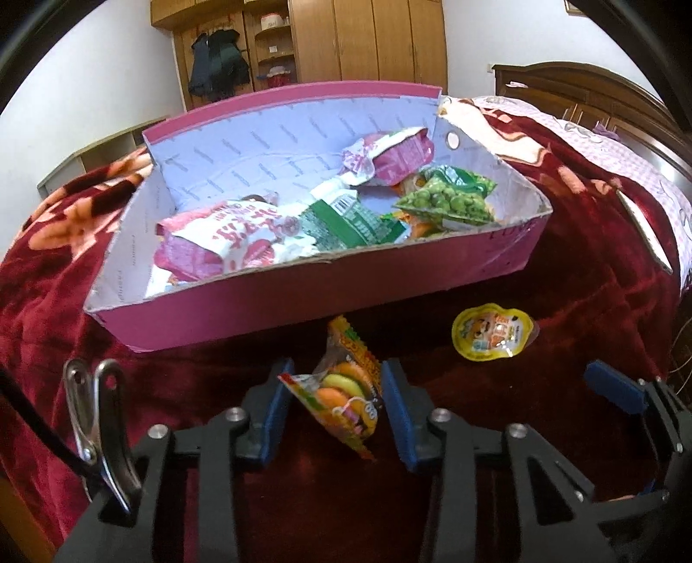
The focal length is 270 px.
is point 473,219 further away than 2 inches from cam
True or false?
true
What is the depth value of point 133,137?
109.4 centimeters from the camera.
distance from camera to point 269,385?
Looks like 9.4 centimeters.
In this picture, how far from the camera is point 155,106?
Looks like 162.3 centimeters.
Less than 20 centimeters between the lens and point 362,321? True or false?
true
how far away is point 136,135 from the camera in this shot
Close to 112.9 centimeters.
